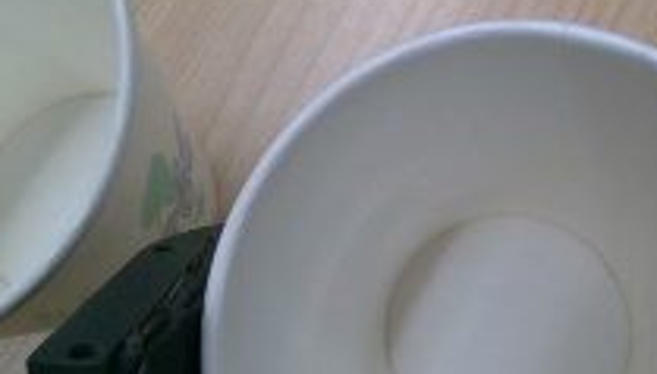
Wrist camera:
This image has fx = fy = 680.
Compared with the point at 495,240, the point at 218,187 is farther from the lens by three centimetres.
Compared with the point at 457,328, the point at 243,11 is farther from the lens by four centimetres.
Compared with the point at 403,171, the point at 466,315 is farther from the lens by three centimetres.
The segment joining the point at 306,29 and the point at 495,240 has a length of seven centimetres.
